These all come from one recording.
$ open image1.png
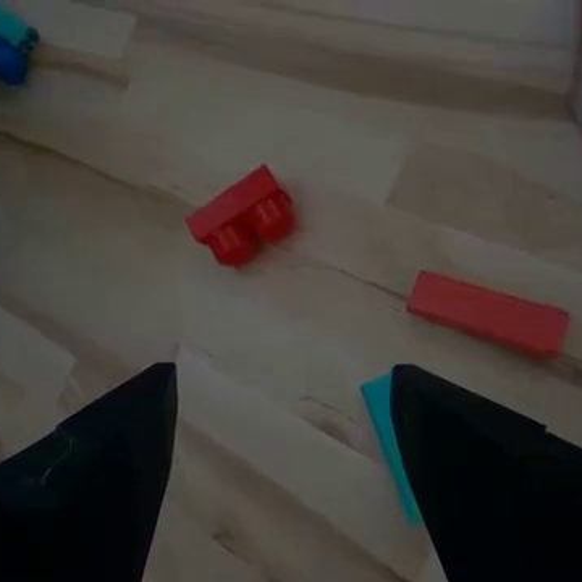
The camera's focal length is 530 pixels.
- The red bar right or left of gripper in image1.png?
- right
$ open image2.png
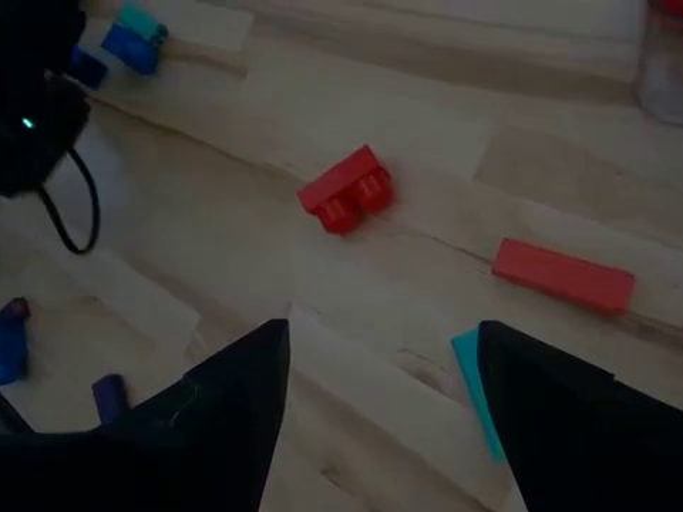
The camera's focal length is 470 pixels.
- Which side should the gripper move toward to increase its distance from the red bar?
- left
